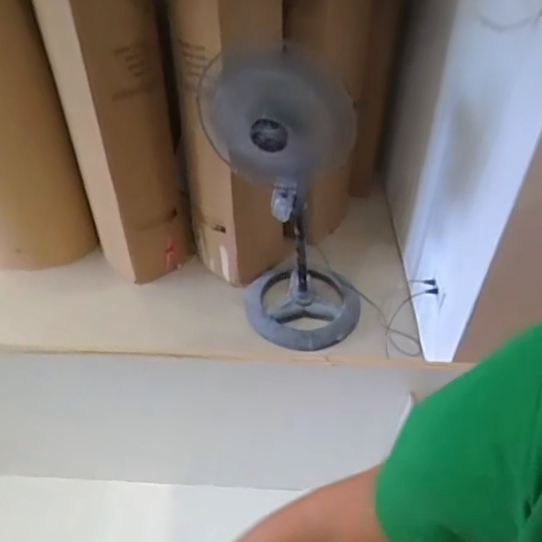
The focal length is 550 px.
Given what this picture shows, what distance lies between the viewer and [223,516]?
4.804 feet

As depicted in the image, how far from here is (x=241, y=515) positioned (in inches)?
57.62

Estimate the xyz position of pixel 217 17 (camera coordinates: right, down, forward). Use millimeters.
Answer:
(-131, -624, 1346)

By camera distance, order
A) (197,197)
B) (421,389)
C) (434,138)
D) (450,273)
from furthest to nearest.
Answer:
(197,197) > (450,273) > (434,138) > (421,389)

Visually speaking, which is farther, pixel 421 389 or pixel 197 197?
pixel 197 197

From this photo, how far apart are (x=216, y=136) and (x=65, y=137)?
25.89 inches

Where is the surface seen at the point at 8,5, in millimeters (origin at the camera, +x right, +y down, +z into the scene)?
(-711, -721, 1480)

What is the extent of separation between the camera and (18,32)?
5.086 feet

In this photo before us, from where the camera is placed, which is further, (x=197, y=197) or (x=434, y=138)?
(x=197, y=197)

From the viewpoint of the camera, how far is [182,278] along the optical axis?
85.49 inches

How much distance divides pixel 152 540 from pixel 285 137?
43.58 inches

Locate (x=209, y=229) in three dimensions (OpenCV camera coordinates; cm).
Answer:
(-22.8, -15.6, 202.5)

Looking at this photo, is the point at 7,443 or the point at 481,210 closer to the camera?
the point at 7,443

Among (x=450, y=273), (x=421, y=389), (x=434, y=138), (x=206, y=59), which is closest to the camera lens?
(x=421, y=389)

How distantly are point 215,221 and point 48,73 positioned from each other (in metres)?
0.698

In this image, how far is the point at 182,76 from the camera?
1.604m

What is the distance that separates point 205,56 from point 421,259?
2.856ft

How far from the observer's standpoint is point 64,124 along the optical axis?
1.825 meters

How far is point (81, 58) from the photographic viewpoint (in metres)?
1.501

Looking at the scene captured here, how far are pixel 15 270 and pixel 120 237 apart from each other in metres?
0.546

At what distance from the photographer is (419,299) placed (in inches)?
67.70

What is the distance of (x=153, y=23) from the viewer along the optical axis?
4.691 ft
